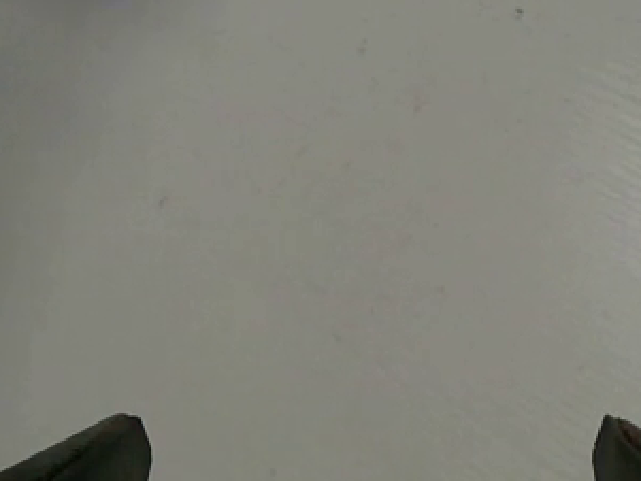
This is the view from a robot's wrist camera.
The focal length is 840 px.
- point (514, 164) depth (from camera) (inches): 12.2
- point (218, 115) depth (from camera) (inches): 15.9
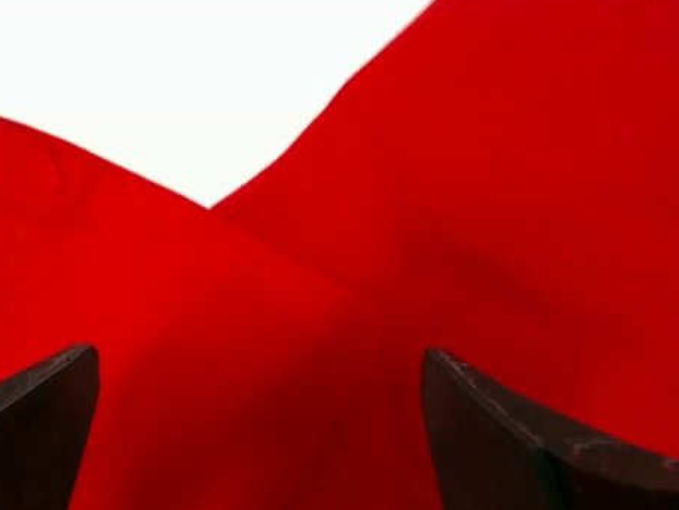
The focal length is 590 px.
- point (455, 333) depth (from camera) (inches): 7.6
- point (488, 86) depth (from camera) (inches): 8.0
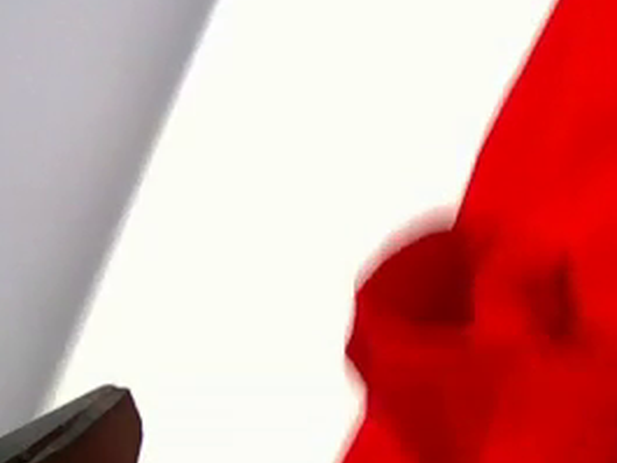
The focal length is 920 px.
- point (282, 87) depth (from camera) (inches): 16.2
- point (497, 77) depth (from camera) (inches): 10.4
